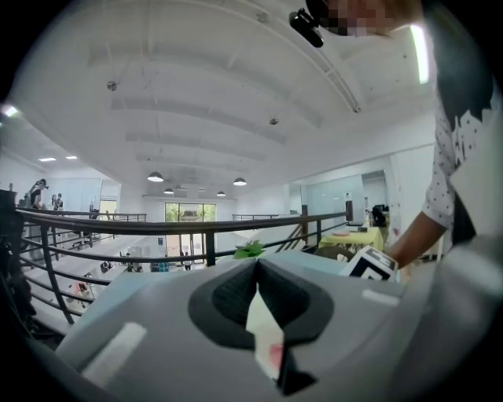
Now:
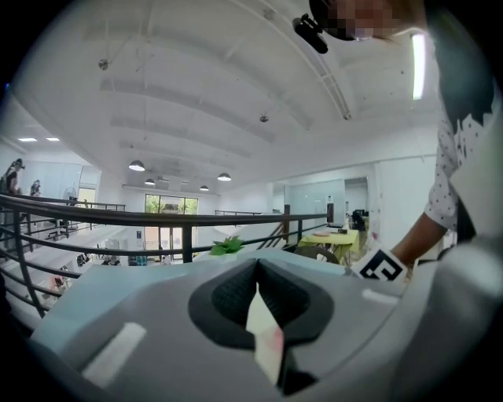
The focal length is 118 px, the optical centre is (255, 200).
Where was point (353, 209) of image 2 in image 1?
[372, 204]
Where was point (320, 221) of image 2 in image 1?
[339, 220]
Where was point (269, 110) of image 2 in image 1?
[278, 112]
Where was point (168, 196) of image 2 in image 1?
[187, 203]
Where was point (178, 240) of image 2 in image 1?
[198, 245]
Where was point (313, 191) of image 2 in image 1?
[330, 190]
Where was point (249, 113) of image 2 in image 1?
[259, 117]
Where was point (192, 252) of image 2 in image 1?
[215, 257]
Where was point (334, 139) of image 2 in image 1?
[346, 134]
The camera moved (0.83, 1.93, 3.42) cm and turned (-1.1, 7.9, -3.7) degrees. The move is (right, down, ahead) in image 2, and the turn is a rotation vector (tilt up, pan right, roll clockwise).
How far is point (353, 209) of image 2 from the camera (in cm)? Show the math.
Match in image 1: (372, 204)
Lens distortion: too large to triangulate
Depth by eye: about 428.5 cm
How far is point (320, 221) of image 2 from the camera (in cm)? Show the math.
Match in image 1: (339, 220)
Lens distortion: too large to triangulate
Depth by eye: about 444.0 cm
